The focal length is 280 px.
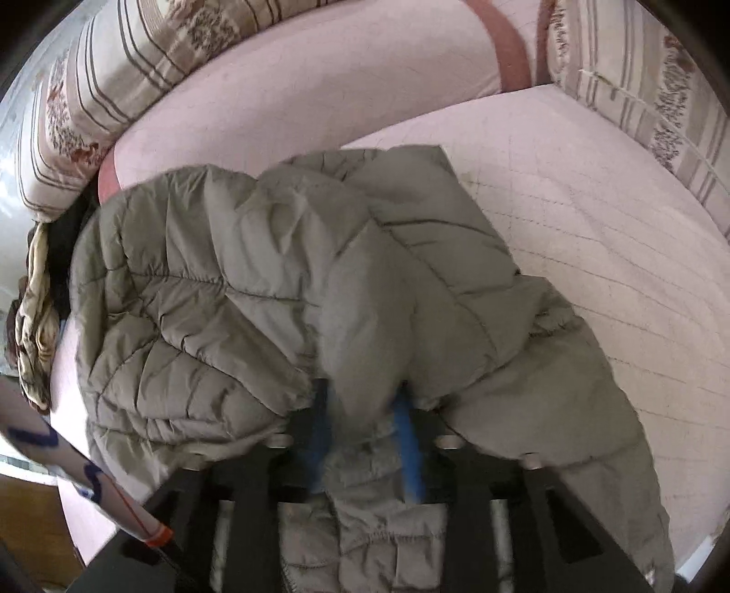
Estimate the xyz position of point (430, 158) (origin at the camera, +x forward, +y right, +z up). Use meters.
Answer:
(0.185, 0.054, 0.118)

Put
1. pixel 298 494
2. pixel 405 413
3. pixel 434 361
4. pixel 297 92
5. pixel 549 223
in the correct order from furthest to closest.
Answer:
pixel 297 92 > pixel 549 223 > pixel 434 361 > pixel 405 413 > pixel 298 494

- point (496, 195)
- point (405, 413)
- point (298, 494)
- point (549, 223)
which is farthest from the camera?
point (496, 195)

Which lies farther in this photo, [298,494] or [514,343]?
[514,343]

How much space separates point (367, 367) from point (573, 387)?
4.94 inches

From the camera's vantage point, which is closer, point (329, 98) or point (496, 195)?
point (496, 195)

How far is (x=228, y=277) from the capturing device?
5.83 inches

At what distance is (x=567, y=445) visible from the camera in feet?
0.366

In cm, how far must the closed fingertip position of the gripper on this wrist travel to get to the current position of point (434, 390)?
3.5

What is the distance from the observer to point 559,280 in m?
0.188

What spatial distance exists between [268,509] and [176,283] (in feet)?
0.535

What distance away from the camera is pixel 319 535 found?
0.131 m

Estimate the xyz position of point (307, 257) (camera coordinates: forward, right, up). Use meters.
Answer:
(0.126, -0.024, 0.027)

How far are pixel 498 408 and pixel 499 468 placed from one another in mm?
83

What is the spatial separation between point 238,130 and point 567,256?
1.333ft

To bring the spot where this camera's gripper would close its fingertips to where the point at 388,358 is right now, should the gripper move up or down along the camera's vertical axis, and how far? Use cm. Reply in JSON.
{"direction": "up", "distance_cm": 2.0}

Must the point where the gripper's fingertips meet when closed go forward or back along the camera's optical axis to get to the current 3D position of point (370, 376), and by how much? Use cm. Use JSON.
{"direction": "back", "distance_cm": 2.3}

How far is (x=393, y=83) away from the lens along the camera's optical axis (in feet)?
0.955

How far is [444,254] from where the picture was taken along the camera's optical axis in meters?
0.152

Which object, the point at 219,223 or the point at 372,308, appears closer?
the point at 372,308

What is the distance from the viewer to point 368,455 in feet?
0.456

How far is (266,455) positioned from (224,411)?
0.071m

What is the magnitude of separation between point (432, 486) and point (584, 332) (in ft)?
0.515

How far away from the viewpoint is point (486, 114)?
0.977ft

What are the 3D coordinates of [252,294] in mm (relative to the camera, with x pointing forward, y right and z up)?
(143, -58, 11)

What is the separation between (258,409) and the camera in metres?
0.124

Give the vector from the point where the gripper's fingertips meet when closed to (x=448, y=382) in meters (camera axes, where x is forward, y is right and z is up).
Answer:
(0.001, 0.042, 0.003)
